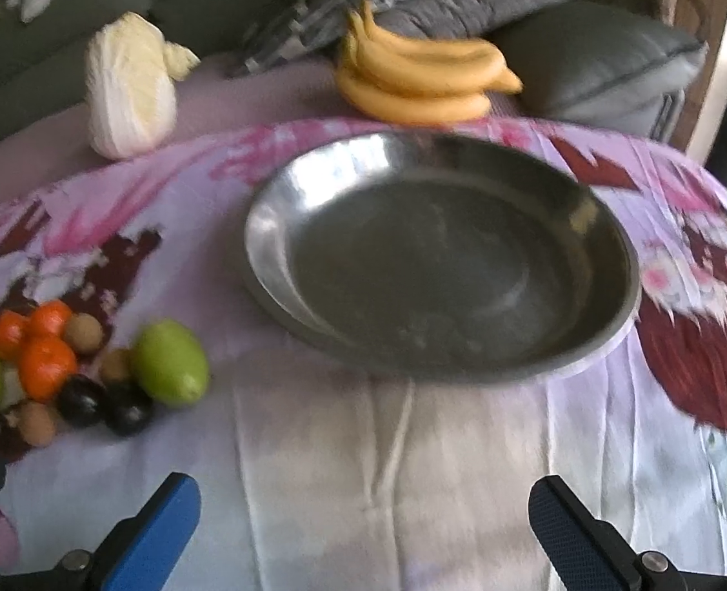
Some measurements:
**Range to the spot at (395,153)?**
approx. 12.1 in

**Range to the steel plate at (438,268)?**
approx. 9.4 in

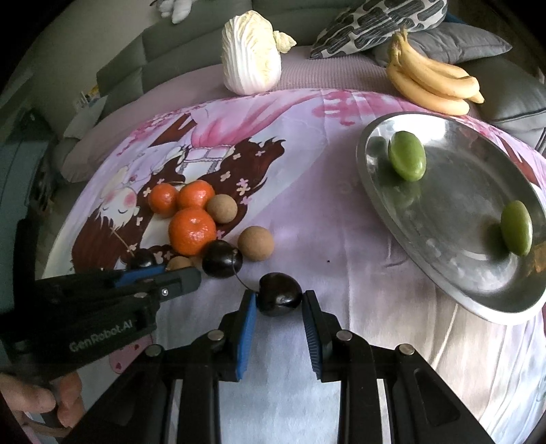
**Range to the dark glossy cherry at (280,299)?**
approx. 4.7 in

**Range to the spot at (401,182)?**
approx. 6.4 in

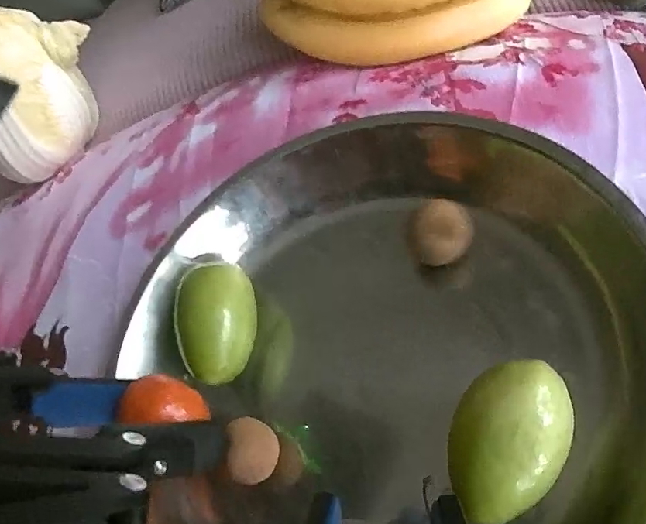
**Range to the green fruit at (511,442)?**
approx. 4.8 in

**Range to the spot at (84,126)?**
approx. 16.0 in

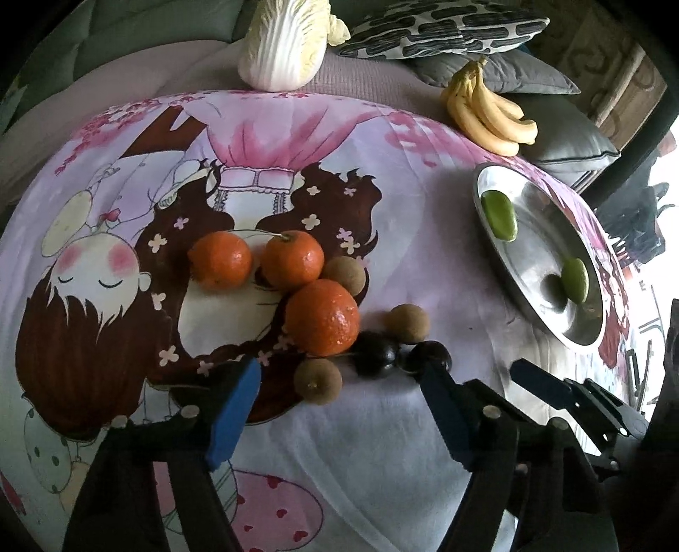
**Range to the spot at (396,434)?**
approx. 5.4 in

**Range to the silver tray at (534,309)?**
approx. 6.1 in

